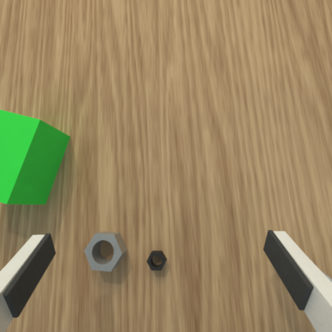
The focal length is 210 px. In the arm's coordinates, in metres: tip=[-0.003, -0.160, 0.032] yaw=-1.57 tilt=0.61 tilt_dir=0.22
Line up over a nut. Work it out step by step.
Nut: pixel (154, 265)
Spot straight below the gripper: (168, 232)
Error right in the image ≈ -0.008 m
Error up in the image ≈ -0.018 m
Image right, in the arm's axes = (cos(yaw), sin(yaw)) = (cos(-1.57), sin(-1.57)) = (0.001, -1.000)
Image up, in the arm's axes = (-sin(yaw), cos(yaw)) = (1.000, 0.001)
Move = error right * image right + error up * image up = -0.008 * (0.001, -1.000) + (-0.018) * (1.000, 0.001) = (-0.018, 0.008) m
New position = tip + move = (-0.003, -0.160) + (-0.018, 0.008) = (-0.021, -0.152) m
Length of the move = sqrt((-0.018)^2 + 0.008^2) = 0.01970 m
Lined up to begin with (within 0.02 m)? 0.01970 < 0.02, so yes
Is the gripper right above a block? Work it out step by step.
Block: pixel (28, 158)
Spot straight below the gripper: (168, 232)
Error right in the image ≈ -0.073 m
Error up in the image ≈ 0.041 m
Image right, in the arm's axes = (cos(yaw), sin(yaw)) = (cos(-1.57), sin(-1.57)) = (0.001, -1.000)
Image up, in the arm's axes = (-sin(yaw), cos(yaw)) = (1.000, 0.001)
Move = error right * image right + error up * image up = -0.073 * (0.001, -1.000) + 0.041 * (1.000, 0.001) = (0.041, 0.073) m
New position = tip + move = (-0.003, -0.160) + (0.041, 0.073) = (0.038, -0.087) m
Length of the move = sqrt(0.041^2 + 0.073^2) = 0.084 m
Lined up (within 0.02 m)? 0.084 >= 0.02, so no
